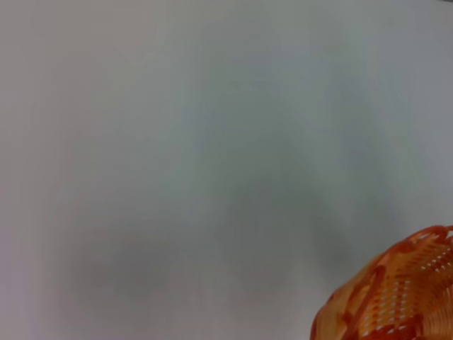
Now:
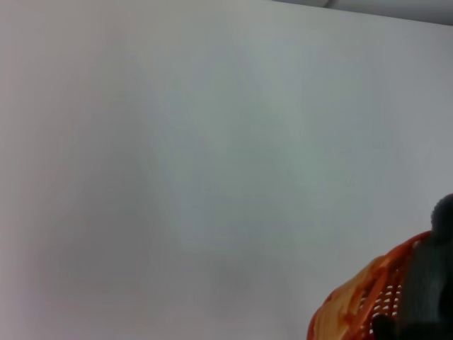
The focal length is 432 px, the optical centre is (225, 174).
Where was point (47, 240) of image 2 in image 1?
[91, 211]
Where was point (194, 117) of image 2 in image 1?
[233, 93]
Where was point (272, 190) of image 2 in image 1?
[311, 169]
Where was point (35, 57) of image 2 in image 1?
[79, 30]
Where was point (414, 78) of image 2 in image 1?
out of view
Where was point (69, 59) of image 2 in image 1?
[112, 33]
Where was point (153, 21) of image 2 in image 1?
out of view
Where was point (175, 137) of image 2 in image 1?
[215, 113]
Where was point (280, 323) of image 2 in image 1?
[318, 302]
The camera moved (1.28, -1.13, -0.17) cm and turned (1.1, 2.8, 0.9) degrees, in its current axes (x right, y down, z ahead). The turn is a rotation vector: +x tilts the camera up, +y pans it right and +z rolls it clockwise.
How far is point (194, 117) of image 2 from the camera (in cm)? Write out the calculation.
Match in image 1: (233, 93)
Lens distortion: small
With the camera's turn undone = (233, 93) rotated by (-1.1, -2.8, -0.9) degrees = (211, 102)
Parallax in x = 211 - 194 = 17 px
Pixels from centre = 211 - 225 = -14 px
Depth = (focal length · move right - pixels from centre · move ahead) / parallax = (432 · 1.28 - (-14) · (-0.17)) / 17 = (552.96 - 2.38) / 17 = 550.58 / 17 = 32.4 cm
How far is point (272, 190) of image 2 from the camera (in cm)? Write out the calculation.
Match in image 1: (311, 169)
Lens distortion: small
With the camera's turn undone = (311, 169) rotated by (-1.1, -2.8, -0.9) degrees = (289, 176)
Parallax in x = 289 - 272 = 17 px
Pixels from centre = 289 - 225 = 64 px
Depth = (focal length · move right - pixels from centre · move ahead) / parallax = (432 · 1.28 - 64 · (-0.17)) / 17 = (552.96 - (-10.88)) / 17 = 563.84 / 17 = 33.2 cm
